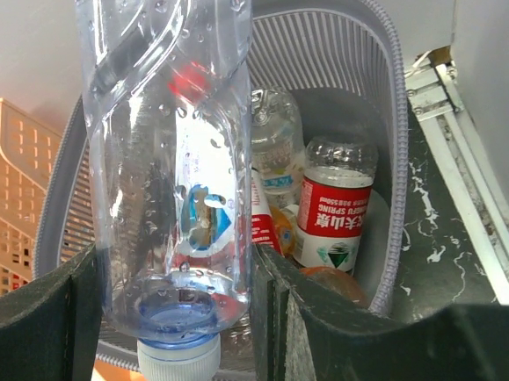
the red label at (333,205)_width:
5.9 cm
